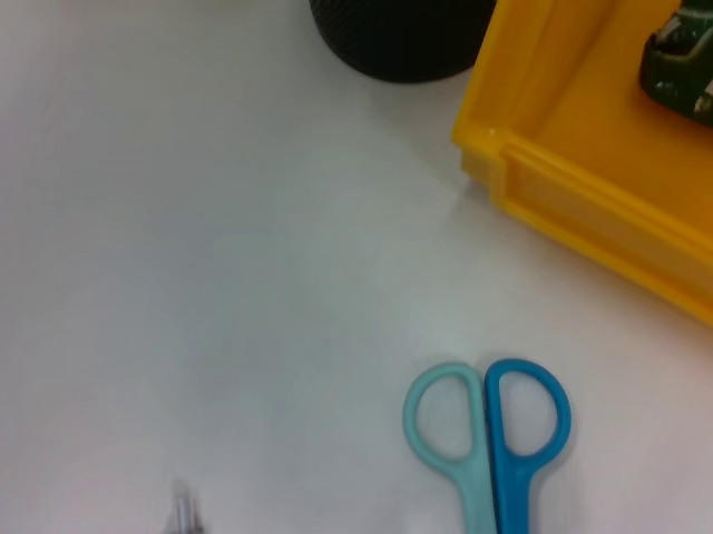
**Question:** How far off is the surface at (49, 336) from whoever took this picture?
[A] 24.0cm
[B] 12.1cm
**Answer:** [A] 24.0cm

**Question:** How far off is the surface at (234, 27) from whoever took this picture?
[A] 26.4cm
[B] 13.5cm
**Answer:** [A] 26.4cm

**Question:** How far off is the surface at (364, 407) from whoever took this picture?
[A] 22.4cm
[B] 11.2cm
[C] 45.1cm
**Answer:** [A] 22.4cm

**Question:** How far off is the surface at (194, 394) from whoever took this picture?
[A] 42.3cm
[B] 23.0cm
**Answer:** [B] 23.0cm

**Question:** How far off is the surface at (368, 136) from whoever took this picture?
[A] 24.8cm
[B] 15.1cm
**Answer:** [A] 24.8cm

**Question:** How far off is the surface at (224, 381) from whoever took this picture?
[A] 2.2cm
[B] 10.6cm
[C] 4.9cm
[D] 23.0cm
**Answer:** [D] 23.0cm

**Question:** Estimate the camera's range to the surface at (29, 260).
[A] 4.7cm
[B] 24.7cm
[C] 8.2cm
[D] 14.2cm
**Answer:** [B] 24.7cm

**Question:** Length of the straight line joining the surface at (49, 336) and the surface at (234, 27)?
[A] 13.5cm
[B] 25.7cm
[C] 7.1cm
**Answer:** [A] 13.5cm

